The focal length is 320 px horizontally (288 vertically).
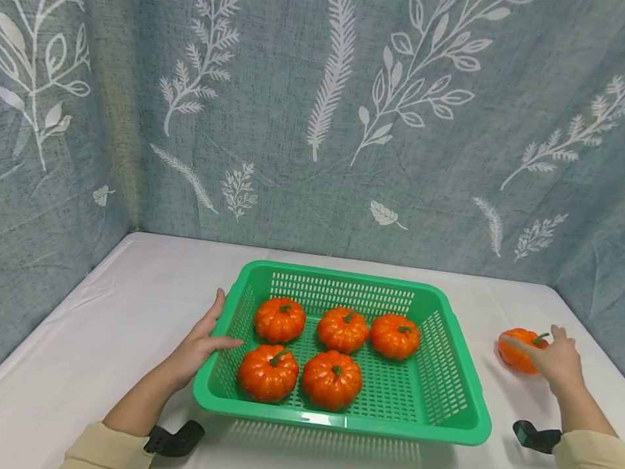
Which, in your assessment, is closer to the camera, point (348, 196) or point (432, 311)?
point (432, 311)

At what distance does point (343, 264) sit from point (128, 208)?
1.570 ft

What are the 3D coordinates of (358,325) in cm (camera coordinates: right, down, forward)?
(7.4, 16.4, 52.0)

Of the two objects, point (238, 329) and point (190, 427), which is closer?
point (190, 427)

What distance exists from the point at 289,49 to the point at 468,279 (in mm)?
657

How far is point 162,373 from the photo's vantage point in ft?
1.210

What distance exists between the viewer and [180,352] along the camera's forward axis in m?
0.385

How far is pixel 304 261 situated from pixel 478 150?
41.8 cm

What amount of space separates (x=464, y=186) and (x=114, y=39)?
0.645 metres

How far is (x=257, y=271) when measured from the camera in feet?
1.738

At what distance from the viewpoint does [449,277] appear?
770 millimetres

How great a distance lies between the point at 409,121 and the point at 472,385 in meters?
0.452

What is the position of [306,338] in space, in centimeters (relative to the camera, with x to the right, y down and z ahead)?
(-1.0, 19.5, 54.3)

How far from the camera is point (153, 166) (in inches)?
24.39

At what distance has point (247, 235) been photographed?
0.709m

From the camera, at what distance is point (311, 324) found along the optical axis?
0.569 metres

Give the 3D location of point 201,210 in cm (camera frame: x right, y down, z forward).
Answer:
(-23.2, -5.6, 67.6)

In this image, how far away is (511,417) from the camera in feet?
1.590

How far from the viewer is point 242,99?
52.1 centimetres

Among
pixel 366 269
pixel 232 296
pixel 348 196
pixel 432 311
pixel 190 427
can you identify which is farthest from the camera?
pixel 366 269

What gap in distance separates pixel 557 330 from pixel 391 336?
0.892 ft

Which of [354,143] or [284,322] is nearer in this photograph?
[284,322]

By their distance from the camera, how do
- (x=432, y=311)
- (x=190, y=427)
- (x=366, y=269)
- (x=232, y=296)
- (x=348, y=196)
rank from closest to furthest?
(x=190, y=427) → (x=232, y=296) → (x=432, y=311) → (x=348, y=196) → (x=366, y=269)
